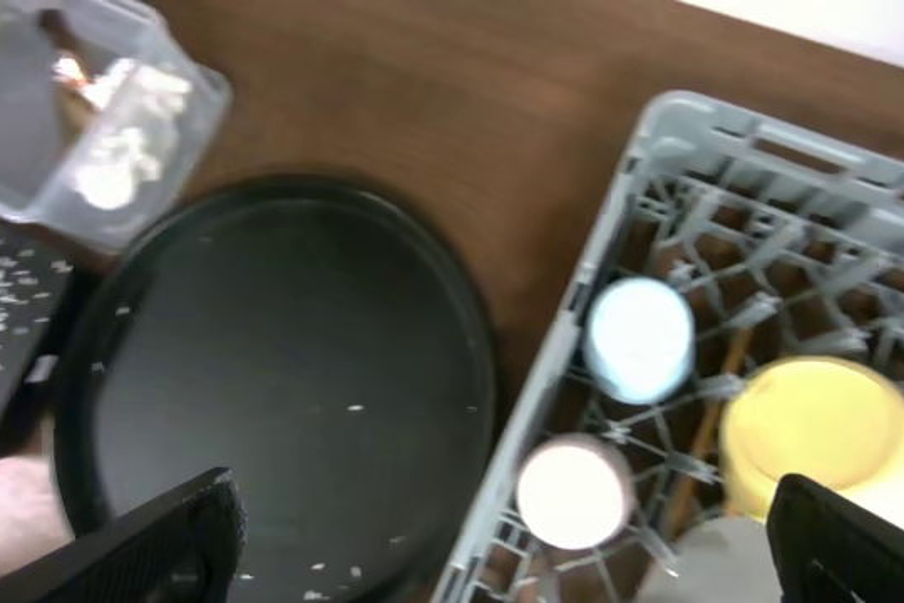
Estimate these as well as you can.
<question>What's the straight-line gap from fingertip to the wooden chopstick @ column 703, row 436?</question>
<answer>approx. 31.7 cm</answer>
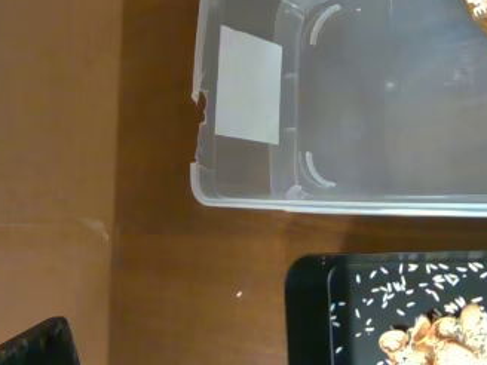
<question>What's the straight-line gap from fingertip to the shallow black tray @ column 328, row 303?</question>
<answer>approx. 28.3 cm</answer>
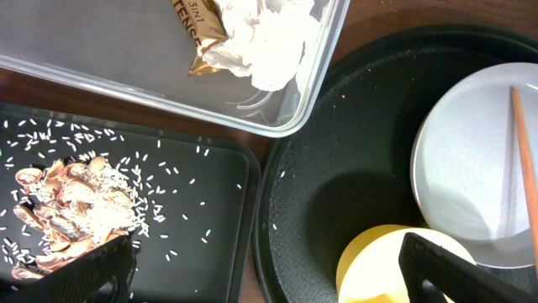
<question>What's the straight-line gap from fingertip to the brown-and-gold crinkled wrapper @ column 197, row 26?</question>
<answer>approx. 18.4 cm</answer>
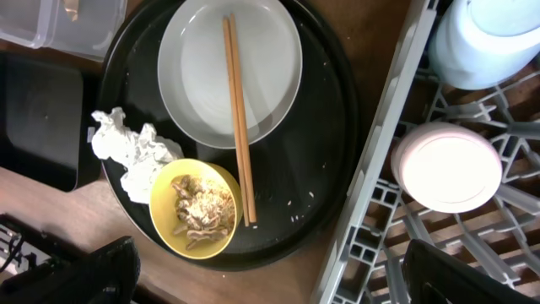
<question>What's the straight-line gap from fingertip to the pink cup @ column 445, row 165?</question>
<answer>approx. 14.7 cm</answer>
